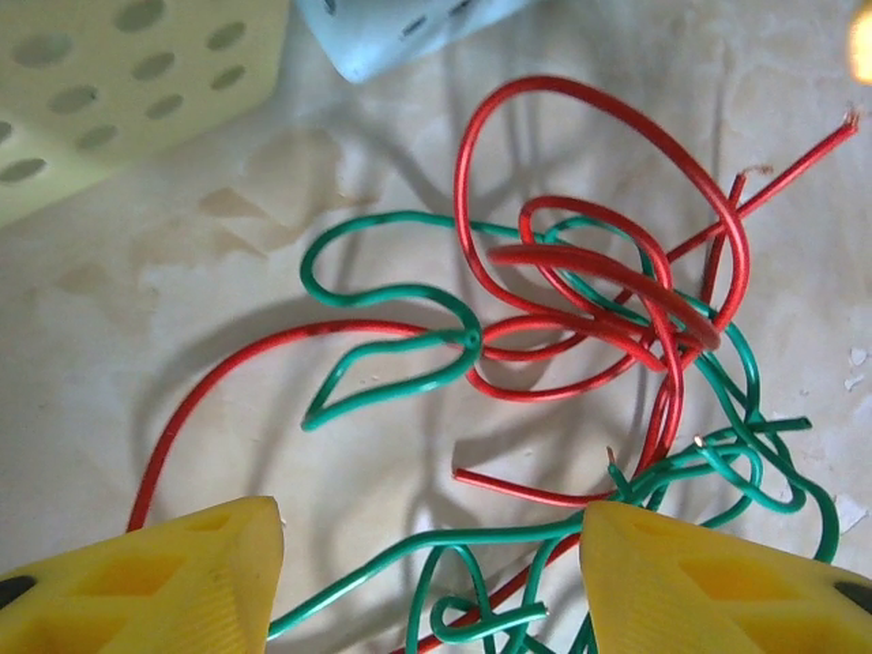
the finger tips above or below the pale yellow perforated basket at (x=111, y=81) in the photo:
below
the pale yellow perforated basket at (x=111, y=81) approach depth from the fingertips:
31 mm
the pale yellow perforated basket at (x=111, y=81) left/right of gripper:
left
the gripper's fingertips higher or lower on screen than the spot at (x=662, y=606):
higher
